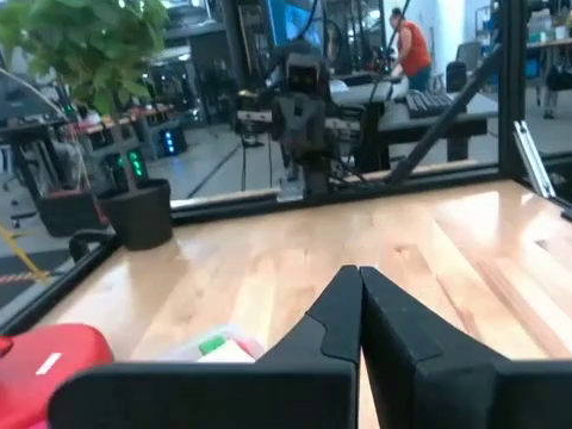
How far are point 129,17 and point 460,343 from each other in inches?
24.09

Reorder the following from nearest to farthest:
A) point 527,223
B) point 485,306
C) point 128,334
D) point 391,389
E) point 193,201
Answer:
1. point 391,389
2. point 485,306
3. point 128,334
4. point 527,223
5. point 193,201

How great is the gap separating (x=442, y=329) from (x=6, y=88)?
470.8cm

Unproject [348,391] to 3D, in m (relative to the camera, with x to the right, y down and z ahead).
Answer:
(0.006, 0.017, 0.036)

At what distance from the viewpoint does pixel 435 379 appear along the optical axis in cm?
5.0

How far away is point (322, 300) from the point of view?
82mm

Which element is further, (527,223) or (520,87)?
(520,87)

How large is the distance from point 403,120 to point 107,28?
81.0cm

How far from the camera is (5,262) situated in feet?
11.123

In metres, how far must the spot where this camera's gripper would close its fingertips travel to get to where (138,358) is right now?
0.357

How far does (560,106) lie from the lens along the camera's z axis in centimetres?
461.5

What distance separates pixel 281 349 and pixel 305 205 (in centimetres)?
66.8

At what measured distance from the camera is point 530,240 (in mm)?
463

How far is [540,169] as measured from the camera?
600mm

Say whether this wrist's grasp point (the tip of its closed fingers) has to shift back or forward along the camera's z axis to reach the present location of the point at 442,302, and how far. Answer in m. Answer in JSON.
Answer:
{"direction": "forward", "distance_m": 0.274}

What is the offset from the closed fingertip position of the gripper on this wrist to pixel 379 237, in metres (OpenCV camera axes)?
(0.116, 0.014, 0.443)

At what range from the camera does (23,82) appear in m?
3.826

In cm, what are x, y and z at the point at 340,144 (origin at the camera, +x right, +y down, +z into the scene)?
(8.0, -10.1, 55.6)

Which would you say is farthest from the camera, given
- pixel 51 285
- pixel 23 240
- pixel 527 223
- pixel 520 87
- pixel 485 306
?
pixel 23 240

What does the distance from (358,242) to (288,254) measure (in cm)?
10.1

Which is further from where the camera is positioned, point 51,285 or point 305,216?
point 305,216

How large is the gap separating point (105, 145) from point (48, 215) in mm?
1458

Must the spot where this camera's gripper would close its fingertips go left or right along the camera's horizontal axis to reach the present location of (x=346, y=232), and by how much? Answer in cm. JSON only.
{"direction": "right", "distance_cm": 7.3}

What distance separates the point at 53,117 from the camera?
3.955 metres

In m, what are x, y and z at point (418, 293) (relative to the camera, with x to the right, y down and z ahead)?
(0.144, 0.086, 0.404)

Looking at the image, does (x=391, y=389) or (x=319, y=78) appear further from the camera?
(x=319, y=78)

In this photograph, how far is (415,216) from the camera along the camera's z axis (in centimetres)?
60.2
